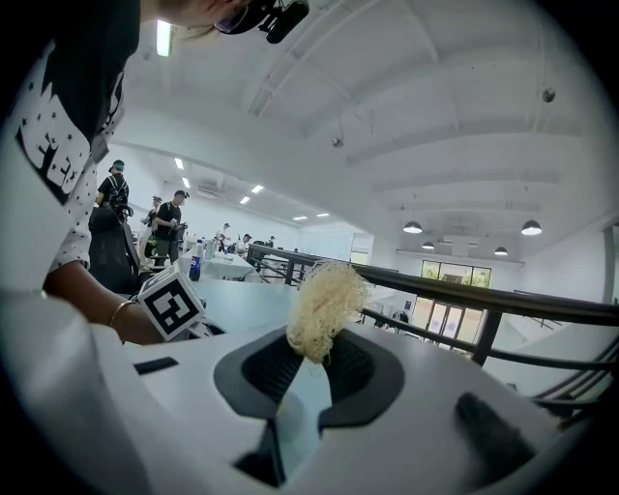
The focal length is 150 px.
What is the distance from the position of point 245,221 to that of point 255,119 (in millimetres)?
4550

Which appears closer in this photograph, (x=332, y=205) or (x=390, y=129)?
(x=390, y=129)

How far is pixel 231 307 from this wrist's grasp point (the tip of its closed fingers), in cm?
61.4

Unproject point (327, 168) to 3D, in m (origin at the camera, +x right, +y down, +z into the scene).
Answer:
(0.391, -2.070, 3.512)

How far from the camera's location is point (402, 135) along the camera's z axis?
7.715 feet

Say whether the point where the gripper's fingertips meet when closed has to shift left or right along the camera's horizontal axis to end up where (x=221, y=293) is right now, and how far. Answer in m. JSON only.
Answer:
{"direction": "left", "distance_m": 0.471}

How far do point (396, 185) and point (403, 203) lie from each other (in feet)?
3.552

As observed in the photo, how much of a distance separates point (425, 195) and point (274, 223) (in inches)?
231.08

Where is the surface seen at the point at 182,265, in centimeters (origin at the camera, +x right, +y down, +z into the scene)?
(-129.6, 16.9, 117.6)

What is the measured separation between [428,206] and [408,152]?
2.416 metres

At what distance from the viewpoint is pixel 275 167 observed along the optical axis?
276.5 cm

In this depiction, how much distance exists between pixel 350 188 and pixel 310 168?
4.839 feet

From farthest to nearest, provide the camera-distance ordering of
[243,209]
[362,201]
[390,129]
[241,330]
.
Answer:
[243,209] > [362,201] > [390,129] > [241,330]

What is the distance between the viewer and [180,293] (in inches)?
5.79

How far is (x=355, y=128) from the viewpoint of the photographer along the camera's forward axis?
2.514m

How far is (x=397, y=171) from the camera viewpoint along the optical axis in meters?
3.454

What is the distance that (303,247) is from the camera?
665.7 centimetres

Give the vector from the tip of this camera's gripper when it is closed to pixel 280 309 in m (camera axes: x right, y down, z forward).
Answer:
(-0.148, 0.252, 0.580)

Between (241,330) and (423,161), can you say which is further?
(423,161)

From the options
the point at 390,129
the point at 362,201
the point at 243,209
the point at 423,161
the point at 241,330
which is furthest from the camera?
the point at 243,209

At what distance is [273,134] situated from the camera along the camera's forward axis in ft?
8.297

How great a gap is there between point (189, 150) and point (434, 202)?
21.439 ft

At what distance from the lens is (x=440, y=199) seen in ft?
12.018

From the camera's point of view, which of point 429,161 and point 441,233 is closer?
point 429,161

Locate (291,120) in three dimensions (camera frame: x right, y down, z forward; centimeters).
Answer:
(-42.8, -265.7, 245.1)

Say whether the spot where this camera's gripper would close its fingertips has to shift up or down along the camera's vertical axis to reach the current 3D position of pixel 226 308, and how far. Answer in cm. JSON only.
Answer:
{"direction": "down", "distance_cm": 20.5}

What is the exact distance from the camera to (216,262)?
1.416m
